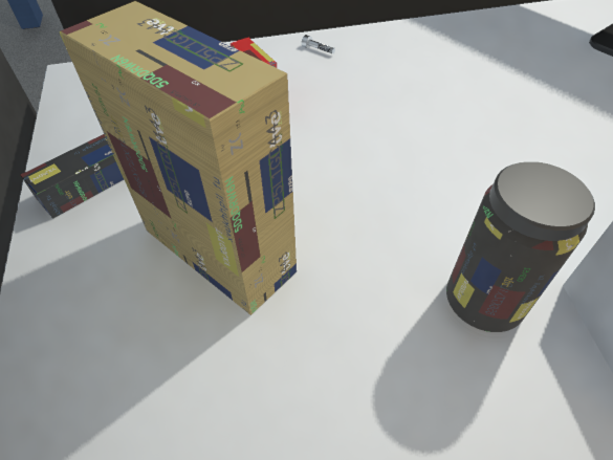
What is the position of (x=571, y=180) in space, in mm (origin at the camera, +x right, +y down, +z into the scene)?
(192, -36, 325)

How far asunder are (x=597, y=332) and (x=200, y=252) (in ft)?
1.18

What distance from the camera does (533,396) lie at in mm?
369

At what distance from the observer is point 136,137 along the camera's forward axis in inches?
13.54

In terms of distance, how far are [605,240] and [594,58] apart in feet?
1.60

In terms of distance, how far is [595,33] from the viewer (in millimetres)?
766

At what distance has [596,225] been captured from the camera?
0.49m

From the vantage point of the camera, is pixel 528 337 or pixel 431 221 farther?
pixel 431 221

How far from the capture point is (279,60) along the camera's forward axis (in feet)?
2.35

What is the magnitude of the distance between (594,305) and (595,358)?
0.152ft

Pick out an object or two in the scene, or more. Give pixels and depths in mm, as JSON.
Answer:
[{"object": "box", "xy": [196, 144], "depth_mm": 282}, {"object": "bolt", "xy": [315, 44], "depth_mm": 723}, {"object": "jar", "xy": [518, 243], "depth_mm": 313}]

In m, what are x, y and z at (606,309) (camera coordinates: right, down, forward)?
(0.256, 0.068, 0.382)

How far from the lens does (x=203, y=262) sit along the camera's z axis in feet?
1.38

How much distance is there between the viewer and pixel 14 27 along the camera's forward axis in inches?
85.29

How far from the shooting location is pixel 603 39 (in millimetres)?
732

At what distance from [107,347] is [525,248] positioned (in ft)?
1.16
